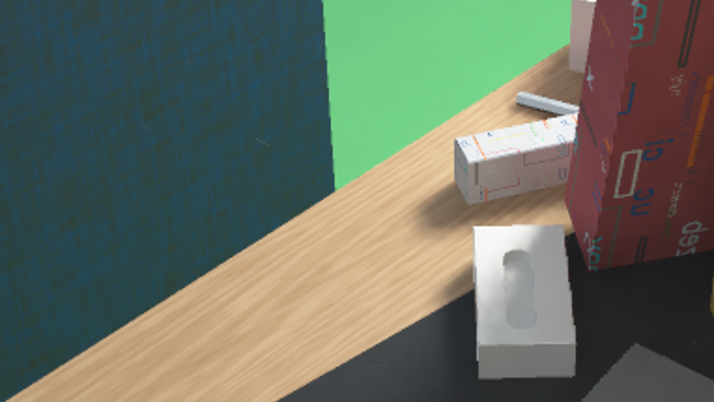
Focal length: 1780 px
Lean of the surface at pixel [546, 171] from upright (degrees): 0 deg
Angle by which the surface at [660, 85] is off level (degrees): 77 deg
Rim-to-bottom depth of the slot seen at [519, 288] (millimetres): 7 mm
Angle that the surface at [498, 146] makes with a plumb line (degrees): 88 deg
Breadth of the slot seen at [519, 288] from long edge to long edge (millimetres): 13 mm
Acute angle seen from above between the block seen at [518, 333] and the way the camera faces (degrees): 3 deg
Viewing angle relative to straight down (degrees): 50 deg
